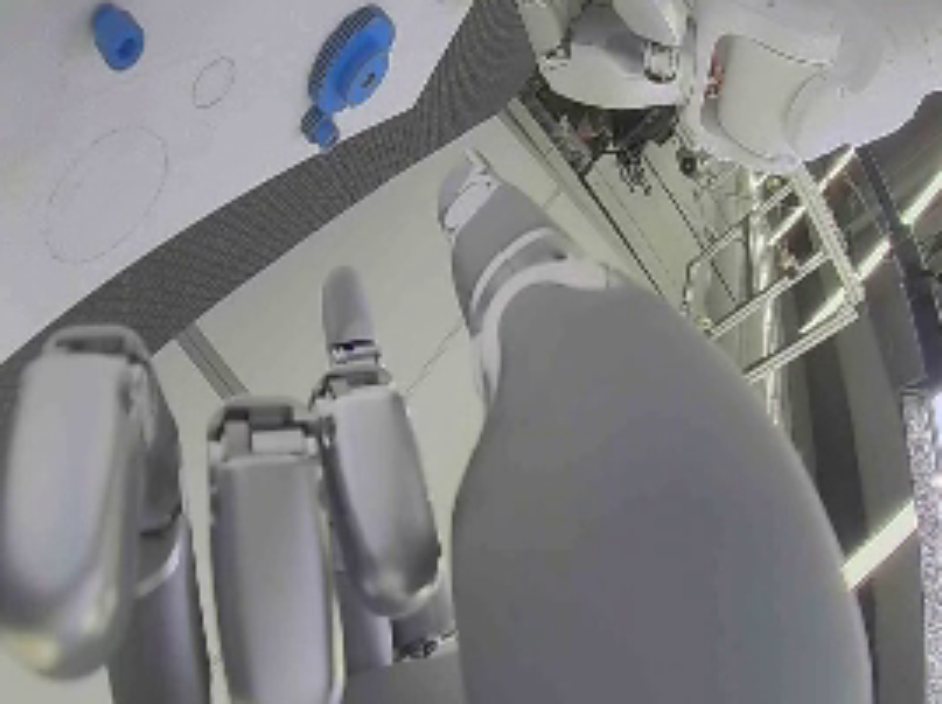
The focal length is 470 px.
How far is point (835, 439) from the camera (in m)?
2.299
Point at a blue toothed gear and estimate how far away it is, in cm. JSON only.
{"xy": [348, 68], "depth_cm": 25.2}
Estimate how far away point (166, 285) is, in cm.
27.4
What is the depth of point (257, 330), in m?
1.052
